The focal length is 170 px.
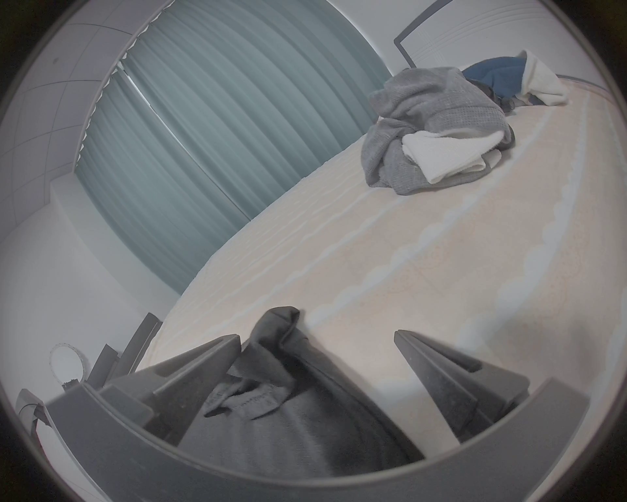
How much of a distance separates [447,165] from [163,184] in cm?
195.9

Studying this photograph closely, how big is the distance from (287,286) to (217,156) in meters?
1.47

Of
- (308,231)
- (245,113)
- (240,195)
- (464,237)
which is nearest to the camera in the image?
(464,237)

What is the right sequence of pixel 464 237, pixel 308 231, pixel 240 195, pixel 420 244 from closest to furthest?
pixel 464 237, pixel 420 244, pixel 308 231, pixel 240 195

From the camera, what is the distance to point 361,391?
0.249 feet

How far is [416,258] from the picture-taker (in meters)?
0.12

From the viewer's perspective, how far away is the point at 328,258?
193 millimetres

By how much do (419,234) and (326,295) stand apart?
9.8 centimetres

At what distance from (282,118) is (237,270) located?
4.037 feet

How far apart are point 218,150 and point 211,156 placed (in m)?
0.09

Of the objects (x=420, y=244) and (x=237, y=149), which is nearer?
(x=420, y=244)

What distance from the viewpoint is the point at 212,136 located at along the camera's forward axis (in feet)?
3.54

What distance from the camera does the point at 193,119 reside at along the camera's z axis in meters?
0.98

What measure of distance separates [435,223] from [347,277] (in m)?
0.09

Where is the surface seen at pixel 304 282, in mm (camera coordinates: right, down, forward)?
(-10, 35, 188)

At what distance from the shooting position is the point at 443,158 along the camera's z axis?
13.0 cm

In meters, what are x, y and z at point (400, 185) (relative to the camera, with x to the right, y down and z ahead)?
(0.105, -0.079, 0.182)

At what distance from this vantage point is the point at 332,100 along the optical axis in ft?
3.31

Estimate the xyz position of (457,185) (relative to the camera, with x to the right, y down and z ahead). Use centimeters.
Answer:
(15.0, -6.8, 13.6)

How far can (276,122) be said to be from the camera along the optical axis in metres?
1.08

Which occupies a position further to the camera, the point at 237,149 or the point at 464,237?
the point at 237,149

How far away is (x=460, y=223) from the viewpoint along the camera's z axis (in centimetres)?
10.7
